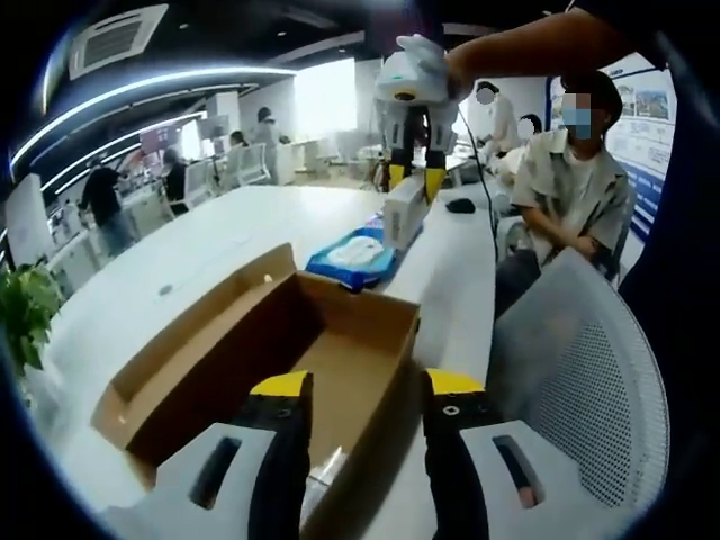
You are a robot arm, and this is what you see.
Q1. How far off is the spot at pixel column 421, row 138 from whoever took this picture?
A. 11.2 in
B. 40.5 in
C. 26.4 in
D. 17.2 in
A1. A.

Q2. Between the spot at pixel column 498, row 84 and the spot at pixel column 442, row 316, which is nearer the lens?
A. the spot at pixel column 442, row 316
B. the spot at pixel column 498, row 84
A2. A.

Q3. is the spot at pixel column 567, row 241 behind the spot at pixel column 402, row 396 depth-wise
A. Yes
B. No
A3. A.

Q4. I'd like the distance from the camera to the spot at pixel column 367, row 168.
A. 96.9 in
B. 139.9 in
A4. A.

